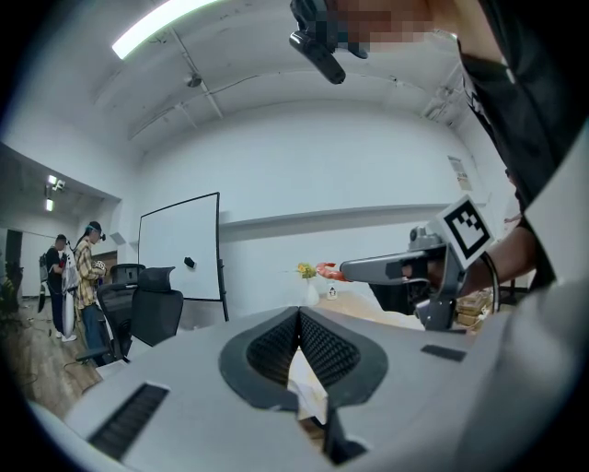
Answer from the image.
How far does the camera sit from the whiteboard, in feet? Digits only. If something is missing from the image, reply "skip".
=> 3
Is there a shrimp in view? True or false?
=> false
